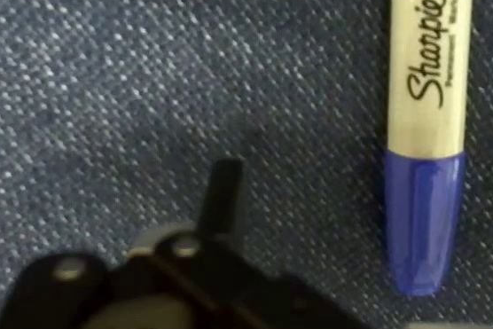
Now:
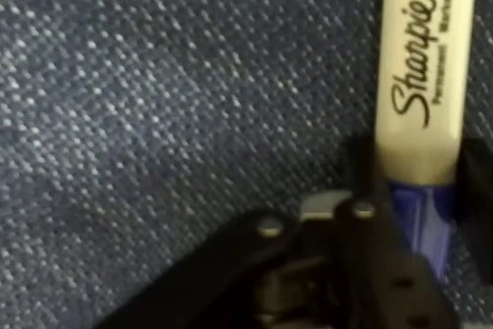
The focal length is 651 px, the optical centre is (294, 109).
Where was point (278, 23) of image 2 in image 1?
[285, 17]
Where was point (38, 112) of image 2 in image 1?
[70, 96]
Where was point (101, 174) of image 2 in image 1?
[127, 151]
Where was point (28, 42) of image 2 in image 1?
[62, 34]
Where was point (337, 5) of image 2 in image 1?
[337, 1]
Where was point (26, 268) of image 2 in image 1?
[60, 235]
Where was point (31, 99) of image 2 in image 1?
[64, 85]
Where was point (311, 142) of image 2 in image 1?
[315, 122]
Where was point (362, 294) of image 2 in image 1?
on the gripper
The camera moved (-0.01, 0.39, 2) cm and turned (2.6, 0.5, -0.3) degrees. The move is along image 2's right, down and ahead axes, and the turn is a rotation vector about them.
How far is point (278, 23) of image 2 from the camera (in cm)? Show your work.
Same point in image 1: (285, 17)
Lens distortion: small
Corrected for the turn = (285, 17) rotated by (-2.6, -0.5, 0.3) degrees = (280, 47)
Shift in y = 47 - 23 = 24 px
Pixels from centre = 47 - 109 = -62 px
Depth = (focal length × move down - pixels from centre × move ahead) / shift = (651 × 0.39 - (-62) × 2) / 24 = (253.89 - (-124)) / 24 = 377.89 / 24 = 15.7 cm
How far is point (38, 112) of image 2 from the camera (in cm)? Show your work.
Same point in image 1: (70, 96)
Lens distortion: small
Corrected for the turn = (70, 96) rotated by (-2.6, -0.5, 0.3) degrees = (64, 124)
Shift in x = 64 - 38 = 26 px
Pixels from centre = 64 - 294 = -230 px
Depth = (focal length × move right - pixels from centre × move ahead) / shift = (651 × (-0.01) - (-230) × 2) / 26 = (-6.51 - (-460)) / 26 = 453.49 / 26 = 17.4 cm
